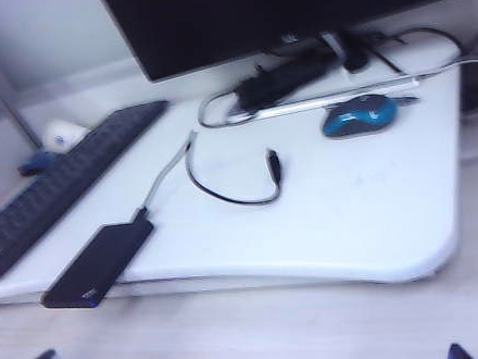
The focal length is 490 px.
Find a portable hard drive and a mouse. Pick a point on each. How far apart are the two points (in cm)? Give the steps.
Portable hard drive: at (97, 264), depth: about 54.9 cm
Mouse: at (360, 115), depth: about 57.6 cm
Gap in the image plane: about 33.9 cm
Depth gap = 57.6 - 54.9 = 2.7 cm
Distance = sqrt(gap in the image plane^2 + depth gap^2) = sqrt(33.9^2 + 2.7^2) = 34.0 cm
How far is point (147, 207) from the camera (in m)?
0.646
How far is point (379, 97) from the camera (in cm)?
59.0
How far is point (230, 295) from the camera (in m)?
0.531
